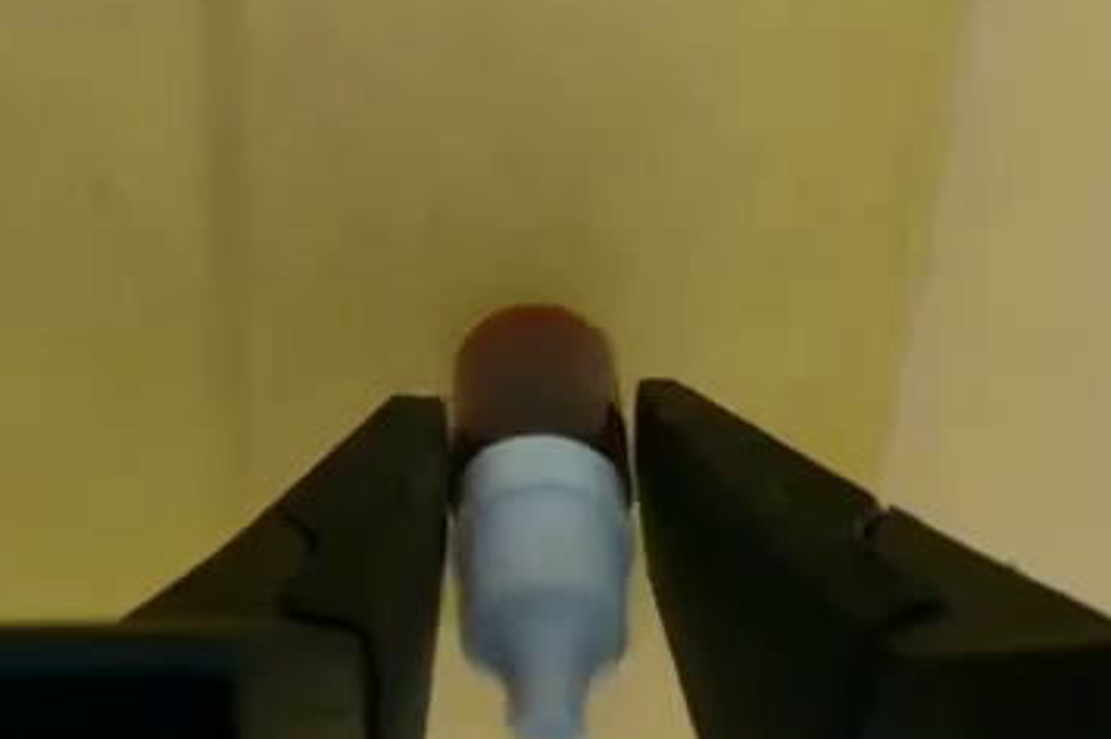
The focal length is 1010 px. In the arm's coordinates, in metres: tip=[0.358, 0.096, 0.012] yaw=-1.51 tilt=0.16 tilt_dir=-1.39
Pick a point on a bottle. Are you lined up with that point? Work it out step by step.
Bottle: at (541, 425)
Going straight down, the gripper lands at: (542, 415)
Offset right in the picture ≈ -0.003 m
Offset up in the picture ≈ 0.005 m
Picture right, in the arm's axes = (cos(yaw), sin(yaw)) = (cos(-1.51), sin(-1.51)) = (0.061, -0.998)
Picture up, in the arm's axes = (-sin(yaw), cos(yaw)) = (0.998, 0.061)
Move = offset right × picture right + offset up × picture up = -0.003 × (0.061, -0.998) + 0.005 × (0.998, 0.061) = (0.005, 0.003) m
New position = tip + move = (0.358, 0.096) + (0.005, 0.003) = (0.363, 0.099) m
Distance to move = √(0.005² + 0.003²) = 0.006 m
Lined up (within 0.02 m)? 0.006 < 0.02, so yes
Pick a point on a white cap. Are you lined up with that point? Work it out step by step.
White cap: at (541, 516)
Going straight down, the gripper lands at: (542, 415)
Offset right in the picture ≈ -0.005 m
Offset up in the picture ≈ 0.002 m
Picture right, in the arm's axes = (cos(yaw), sin(yaw)) = (cos(-1.51), sin(-1.51)) = (0.061, -0.998)
Picture up, in the arm's axes = (-sin(yaw), cos(yaw)) = (0.998, 0.061)
Move = offset right × picture right + offset up × picture up = -0.005 × (0.061, -0.998) + 0.002 × (0.998, 0.061) = (0.002, 0.005) m
New position = tip + move = (0.358, 0.096) + (0.002, 0.005) = (0.360, 0.101) m
Distance to move = √(0.002² + 0.005²) = 0.005 m
Lined up (within 0.02 m)? 0.005 < 0.02, so yes
